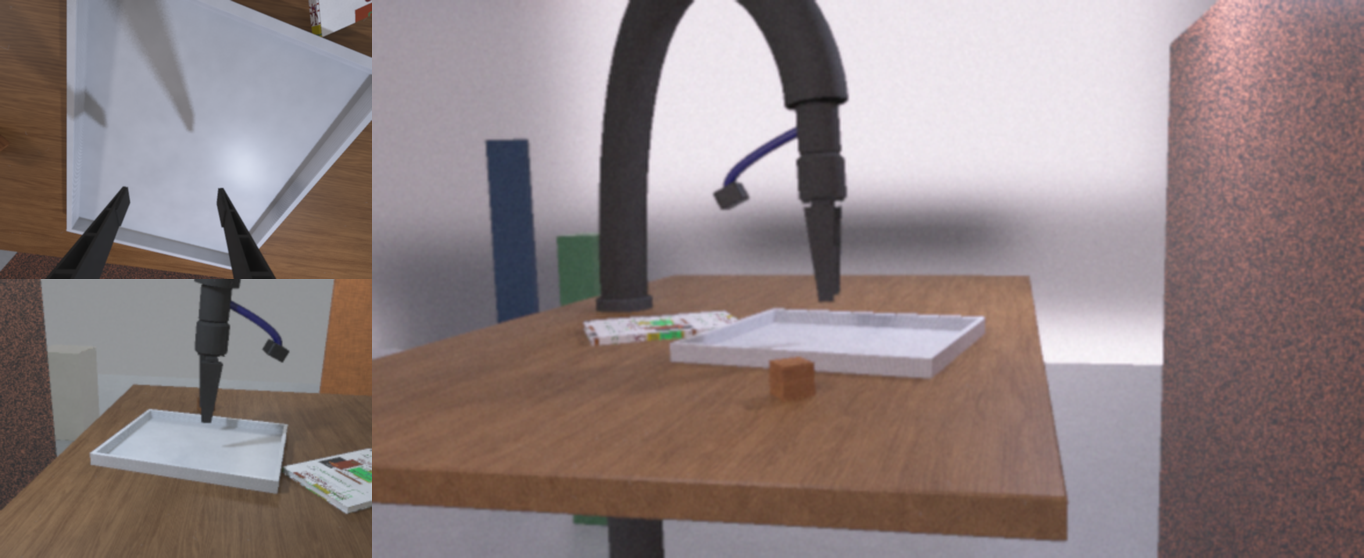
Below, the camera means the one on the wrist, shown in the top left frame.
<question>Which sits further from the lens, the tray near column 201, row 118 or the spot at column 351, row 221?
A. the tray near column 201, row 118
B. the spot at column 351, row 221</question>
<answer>B.</answer>
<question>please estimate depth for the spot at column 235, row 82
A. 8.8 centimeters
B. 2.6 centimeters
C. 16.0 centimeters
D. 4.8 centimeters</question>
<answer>C.</answer>
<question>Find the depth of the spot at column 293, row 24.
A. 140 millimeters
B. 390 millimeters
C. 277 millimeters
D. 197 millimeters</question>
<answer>A.</answer>
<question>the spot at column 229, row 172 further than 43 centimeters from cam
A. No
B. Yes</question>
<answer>A.</answer>
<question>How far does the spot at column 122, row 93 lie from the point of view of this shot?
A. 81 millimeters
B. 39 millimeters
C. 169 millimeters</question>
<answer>C.</answer>
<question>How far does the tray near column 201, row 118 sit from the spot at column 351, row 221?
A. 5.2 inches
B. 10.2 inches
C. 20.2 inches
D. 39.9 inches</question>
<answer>B.</answer>
